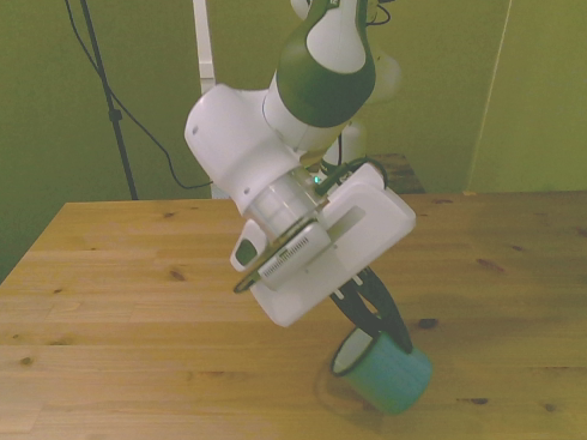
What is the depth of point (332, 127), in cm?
48.3
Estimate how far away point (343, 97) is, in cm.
43.9
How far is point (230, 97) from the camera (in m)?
0.491
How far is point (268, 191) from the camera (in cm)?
46.9
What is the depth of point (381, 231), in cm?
45.1
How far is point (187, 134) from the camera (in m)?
0.500
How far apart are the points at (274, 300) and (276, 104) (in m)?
0.213
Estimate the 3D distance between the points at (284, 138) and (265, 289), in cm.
16.9
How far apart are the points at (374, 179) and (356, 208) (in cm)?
3.3
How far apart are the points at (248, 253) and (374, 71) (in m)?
0.224
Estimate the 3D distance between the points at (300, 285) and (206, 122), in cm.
19.8
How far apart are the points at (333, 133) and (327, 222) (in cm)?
9.9
